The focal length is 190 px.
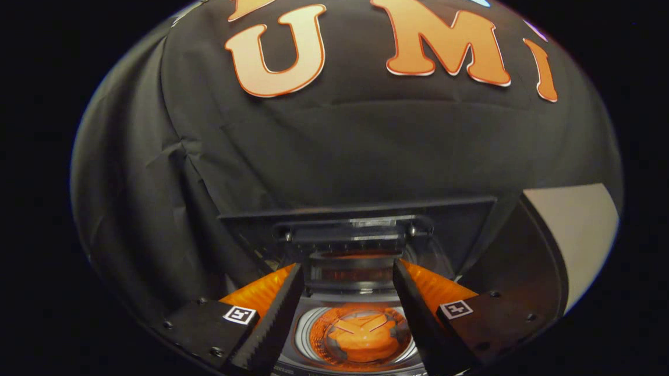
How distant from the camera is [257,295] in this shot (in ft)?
0.29

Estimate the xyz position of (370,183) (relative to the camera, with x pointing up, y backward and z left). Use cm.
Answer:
(1.6, -57.8, -11.2)

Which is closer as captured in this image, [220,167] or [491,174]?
[491,174]

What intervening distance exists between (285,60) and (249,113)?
0.22 m

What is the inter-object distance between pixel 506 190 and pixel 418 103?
0.52 meters

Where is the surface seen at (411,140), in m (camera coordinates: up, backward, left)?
(0.147, -0.461, -0.205)

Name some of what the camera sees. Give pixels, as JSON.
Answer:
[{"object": "grey top-loading washing machine", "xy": [342, 375]}, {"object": "orange garment", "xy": [362, 337]}]

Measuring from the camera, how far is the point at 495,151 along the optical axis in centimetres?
40.8

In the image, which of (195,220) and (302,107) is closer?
(302,107)

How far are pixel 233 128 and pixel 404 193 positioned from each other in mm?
623

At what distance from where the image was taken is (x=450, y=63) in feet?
0.94

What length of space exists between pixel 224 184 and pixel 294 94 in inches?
18.15

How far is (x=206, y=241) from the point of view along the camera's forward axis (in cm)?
61.5

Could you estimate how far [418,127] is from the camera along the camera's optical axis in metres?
0.43

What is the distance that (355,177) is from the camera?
57.3 cm

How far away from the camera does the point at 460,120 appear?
386 millimetres

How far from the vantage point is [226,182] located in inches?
25.03

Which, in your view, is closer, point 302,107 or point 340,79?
point 340,79
